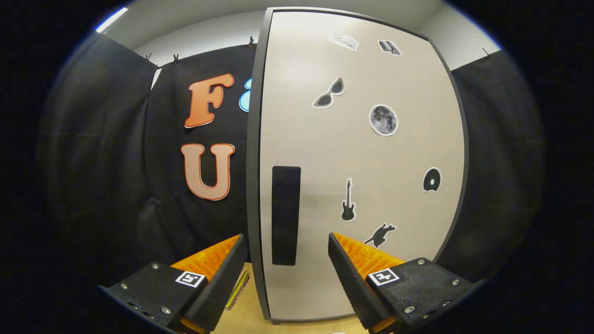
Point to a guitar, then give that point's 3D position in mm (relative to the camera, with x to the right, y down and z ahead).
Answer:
[348, 202], at (73, 57, 236)

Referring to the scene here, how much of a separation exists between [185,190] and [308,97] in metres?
0.79

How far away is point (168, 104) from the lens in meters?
0.71

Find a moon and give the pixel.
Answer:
[383,120]

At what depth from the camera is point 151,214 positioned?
25.29 inches

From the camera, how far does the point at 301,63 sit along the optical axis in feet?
0.74

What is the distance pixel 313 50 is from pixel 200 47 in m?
1.13

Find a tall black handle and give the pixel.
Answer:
[285,216]

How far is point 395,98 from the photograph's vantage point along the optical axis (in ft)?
0.73

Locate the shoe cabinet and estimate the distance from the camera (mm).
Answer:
(358,168), 232 mm

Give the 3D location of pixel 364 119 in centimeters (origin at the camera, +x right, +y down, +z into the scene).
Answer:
(9.7, -7.7, 22.8)

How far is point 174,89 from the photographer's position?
710mm

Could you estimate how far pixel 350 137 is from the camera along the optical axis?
0.23m

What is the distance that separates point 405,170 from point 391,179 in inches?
1.21

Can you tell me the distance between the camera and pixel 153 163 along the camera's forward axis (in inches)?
26.83

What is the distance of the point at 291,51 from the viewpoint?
0.736 ft

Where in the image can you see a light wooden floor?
(247, 325)

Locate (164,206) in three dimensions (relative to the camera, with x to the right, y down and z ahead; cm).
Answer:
(-67.9, 23.9, 69.1)

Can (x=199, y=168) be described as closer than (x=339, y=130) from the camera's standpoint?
No

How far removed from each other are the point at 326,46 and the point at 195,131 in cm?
73.4

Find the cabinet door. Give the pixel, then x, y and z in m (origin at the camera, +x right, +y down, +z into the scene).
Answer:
[401,200], at (0.164, 0.060, 0.234)

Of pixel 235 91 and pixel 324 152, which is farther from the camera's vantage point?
pixel 235 91
